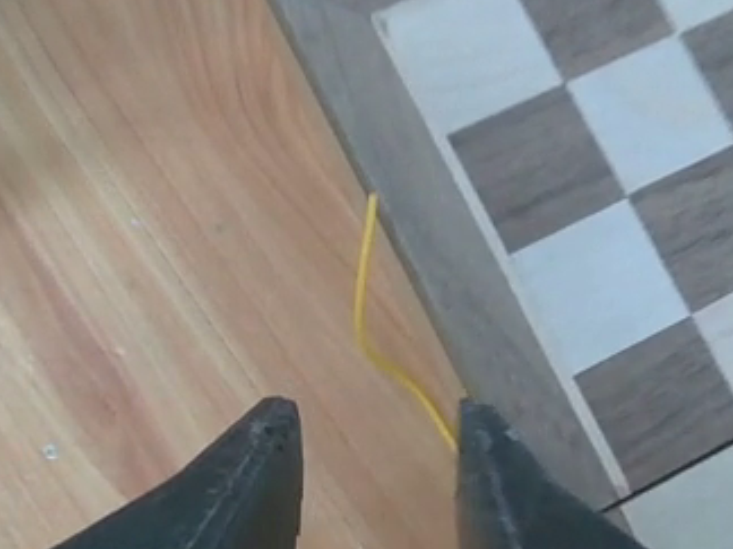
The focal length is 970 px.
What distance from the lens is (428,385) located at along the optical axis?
23.2 cm

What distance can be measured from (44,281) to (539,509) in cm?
16.5

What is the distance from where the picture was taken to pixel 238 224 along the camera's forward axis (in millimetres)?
237

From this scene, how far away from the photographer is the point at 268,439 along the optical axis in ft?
0.408

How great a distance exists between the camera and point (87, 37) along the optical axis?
244 millimetres

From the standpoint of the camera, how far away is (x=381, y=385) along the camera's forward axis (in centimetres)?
23.1

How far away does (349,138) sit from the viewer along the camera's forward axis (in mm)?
217

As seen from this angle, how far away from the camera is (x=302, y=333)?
232mm

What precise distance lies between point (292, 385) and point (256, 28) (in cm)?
9.0

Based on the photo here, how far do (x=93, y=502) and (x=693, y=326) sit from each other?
0.141 meters

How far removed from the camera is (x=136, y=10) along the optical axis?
246 mm

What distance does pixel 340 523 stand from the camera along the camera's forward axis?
0.224m

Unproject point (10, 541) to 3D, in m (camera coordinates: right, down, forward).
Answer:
(-0.080, 0.060, 0.219)

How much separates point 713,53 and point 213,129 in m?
0.121

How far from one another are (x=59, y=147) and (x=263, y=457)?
146 mm

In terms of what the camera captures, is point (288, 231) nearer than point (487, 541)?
No

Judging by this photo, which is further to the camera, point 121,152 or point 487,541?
point 121,152

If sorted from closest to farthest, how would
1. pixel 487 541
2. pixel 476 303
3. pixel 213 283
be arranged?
pixel 487 541
pixel 476 303
pixel 213 283

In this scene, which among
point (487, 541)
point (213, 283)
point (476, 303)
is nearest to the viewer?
point (487, 541)

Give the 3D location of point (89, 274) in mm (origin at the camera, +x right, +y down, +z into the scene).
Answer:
(-65, 0, 232)

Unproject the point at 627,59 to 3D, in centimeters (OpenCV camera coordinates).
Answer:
(6.1, -5.0, 22.5)

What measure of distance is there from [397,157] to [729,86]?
0.081 meters

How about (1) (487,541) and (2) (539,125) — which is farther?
(2) (539,125)
